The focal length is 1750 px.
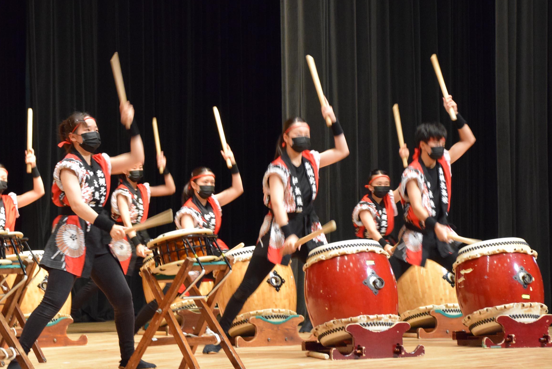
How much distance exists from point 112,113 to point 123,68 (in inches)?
21.9

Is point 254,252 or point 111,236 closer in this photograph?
point 111,236

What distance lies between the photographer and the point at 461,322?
430 inches

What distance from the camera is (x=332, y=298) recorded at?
8.01 m

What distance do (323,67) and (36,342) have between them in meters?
4.22

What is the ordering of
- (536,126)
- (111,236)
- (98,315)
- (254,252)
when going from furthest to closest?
(98,315)
(536,126)
(254,252)
(111,236)

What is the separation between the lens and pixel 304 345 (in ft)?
29.0

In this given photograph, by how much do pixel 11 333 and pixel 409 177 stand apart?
3.95 metres

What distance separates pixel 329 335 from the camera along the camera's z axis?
26.7 ft

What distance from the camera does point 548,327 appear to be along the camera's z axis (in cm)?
1086

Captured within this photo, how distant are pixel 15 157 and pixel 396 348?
847 centimetres

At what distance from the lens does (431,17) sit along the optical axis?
601 inches

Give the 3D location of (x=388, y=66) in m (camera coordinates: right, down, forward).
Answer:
(0.94, -0.98, 14.50)

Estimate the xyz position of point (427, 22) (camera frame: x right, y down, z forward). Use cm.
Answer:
(133, -142, 1533)

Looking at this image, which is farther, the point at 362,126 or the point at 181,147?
the point at 181,147

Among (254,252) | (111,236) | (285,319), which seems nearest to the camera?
(111,236)

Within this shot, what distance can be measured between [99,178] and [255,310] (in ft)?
11.7

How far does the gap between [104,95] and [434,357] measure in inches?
324

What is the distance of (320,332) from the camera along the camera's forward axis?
820 cm

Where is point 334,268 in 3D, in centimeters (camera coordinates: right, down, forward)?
(27, 39, 800)

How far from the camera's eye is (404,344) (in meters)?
9.93

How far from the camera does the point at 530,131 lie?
43.8 feet

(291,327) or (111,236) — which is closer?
(111,236)
